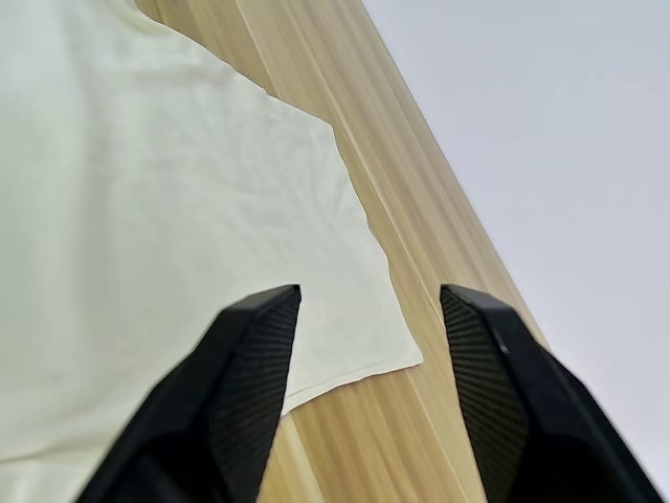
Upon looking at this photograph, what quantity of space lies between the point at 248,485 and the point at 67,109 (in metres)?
0.23

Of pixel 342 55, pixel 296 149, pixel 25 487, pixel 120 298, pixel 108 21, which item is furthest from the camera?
pixel 342 55

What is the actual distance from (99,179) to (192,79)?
154 millimetres

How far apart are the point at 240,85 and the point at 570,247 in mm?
610

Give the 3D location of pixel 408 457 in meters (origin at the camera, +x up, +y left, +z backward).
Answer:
(-0.161, -0.056, -0.272)

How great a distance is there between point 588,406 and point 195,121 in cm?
30.0

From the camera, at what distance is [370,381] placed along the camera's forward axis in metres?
0.28

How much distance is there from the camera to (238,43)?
1.200 feet

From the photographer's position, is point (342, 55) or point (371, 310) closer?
point (371, 310)

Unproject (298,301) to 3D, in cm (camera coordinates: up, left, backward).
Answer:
(-1.1, 1.5, -10.5)

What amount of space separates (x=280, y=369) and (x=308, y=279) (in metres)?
0.19

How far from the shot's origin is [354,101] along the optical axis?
52.0 cm

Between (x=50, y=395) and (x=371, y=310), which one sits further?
(x=371, y=310)

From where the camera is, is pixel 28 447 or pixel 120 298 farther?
pixel 120 298

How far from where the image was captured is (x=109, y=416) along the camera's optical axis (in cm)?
13.5

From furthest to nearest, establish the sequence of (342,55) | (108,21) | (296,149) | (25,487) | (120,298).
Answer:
(342,55) → (296,149) → (108,21) → (120,298) → (25,487)

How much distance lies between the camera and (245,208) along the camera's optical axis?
25.8 cm

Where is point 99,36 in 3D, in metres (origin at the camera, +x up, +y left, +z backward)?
(0.166, 0.174, -0.224)

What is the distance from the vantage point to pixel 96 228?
0.17 meters

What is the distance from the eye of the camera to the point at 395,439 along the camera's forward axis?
27.0 centimetres

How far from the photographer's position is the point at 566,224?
59.1cm

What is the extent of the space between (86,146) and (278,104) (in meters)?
0.24

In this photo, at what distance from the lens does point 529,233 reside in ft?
2.06
